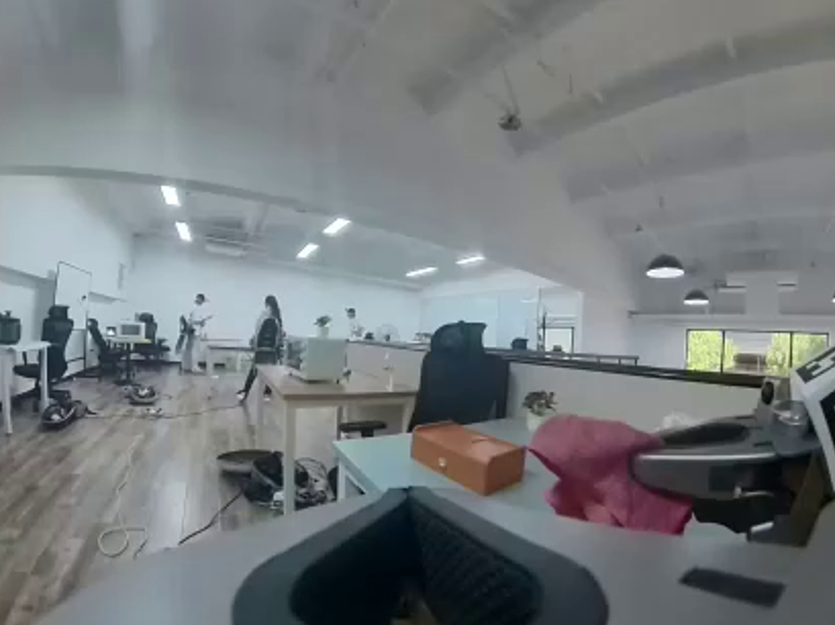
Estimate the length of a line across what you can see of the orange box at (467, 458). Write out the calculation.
Physical span: about 26.6 cm
Opposite edges: (413, 439), (521, 477)
Span in the image = sqrt((521 - 413)^2 + (477 - 439)^2) = 114 px
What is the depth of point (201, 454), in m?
2.113
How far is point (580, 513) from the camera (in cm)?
20.9
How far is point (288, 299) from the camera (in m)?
5.609
